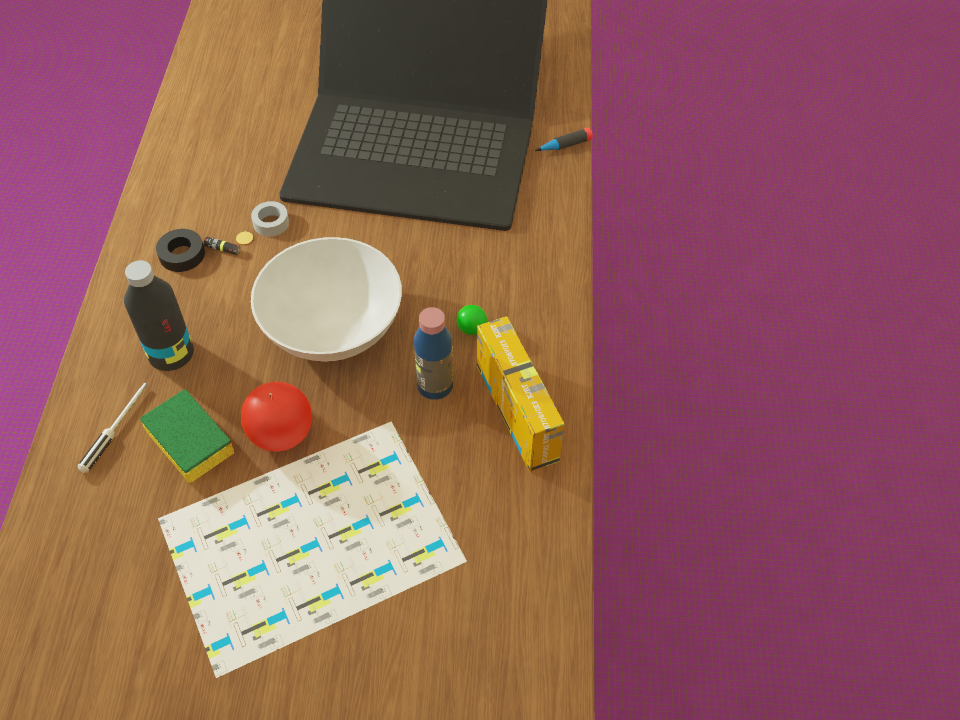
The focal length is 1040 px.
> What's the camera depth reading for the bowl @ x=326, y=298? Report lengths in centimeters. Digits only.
140
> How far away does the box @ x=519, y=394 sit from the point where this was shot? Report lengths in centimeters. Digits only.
121
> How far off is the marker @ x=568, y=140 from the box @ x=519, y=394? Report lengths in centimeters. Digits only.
52
